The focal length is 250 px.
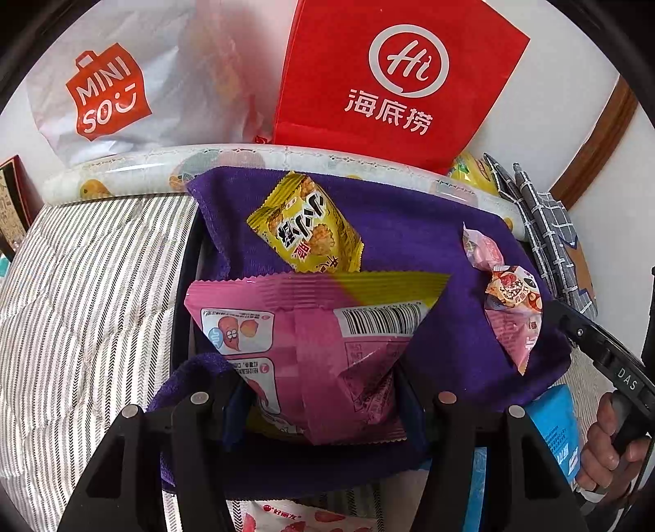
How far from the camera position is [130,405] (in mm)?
61

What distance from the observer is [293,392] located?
7.6cm

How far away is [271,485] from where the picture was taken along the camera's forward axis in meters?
0.076

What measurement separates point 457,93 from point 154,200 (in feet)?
1.058

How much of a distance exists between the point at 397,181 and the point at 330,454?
8.79 inches

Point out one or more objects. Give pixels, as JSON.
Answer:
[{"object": "white Miniso bag", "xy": [111, 94]}, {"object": "blue package", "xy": [557, 426]}]

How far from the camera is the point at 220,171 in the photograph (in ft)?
0.544

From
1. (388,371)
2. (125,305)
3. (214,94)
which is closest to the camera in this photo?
(388,371)

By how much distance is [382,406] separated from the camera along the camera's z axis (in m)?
0.085

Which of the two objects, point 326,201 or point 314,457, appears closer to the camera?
point 314,457

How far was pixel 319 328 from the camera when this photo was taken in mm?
80

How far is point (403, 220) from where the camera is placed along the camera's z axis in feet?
0.747

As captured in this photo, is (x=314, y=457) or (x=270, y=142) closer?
(x=314, y=457)

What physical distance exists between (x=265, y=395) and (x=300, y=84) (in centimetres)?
24.8

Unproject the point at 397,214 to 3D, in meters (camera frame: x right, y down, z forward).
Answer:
(0.070, -0.067, 0.225)

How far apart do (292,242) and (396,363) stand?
0.093m

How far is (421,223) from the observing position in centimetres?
23.3

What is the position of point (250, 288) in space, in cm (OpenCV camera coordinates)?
(-2.6, 0.1, 8.5)
